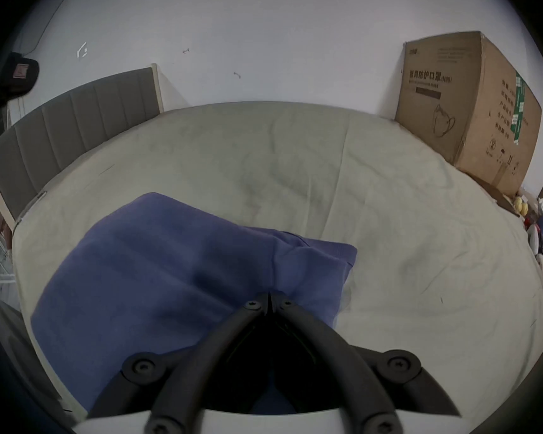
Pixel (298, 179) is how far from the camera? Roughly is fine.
235 mm

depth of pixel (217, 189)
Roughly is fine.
219 mm

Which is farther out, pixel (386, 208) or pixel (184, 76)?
Pixel (184, 76)

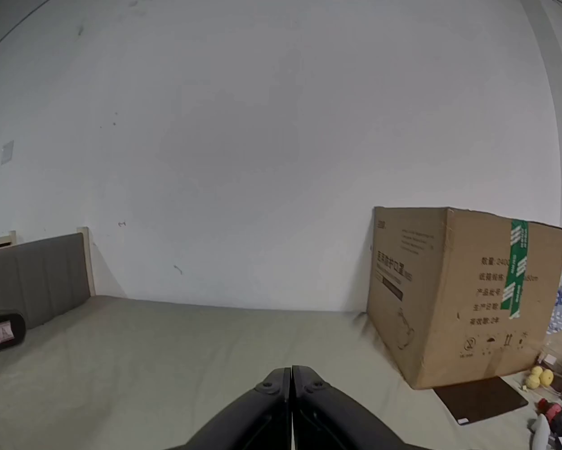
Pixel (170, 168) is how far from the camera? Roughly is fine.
1153 mm

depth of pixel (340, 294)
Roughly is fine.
1145 mm

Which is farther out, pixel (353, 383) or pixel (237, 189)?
Pixel (237, 189)

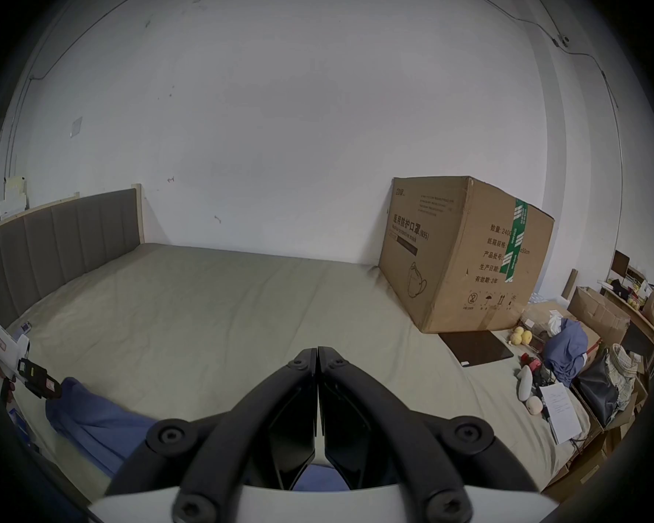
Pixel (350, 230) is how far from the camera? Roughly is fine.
1106 mm

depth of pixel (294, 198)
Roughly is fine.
1029 mm

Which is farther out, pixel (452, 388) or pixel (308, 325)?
Pixel (308, 325)

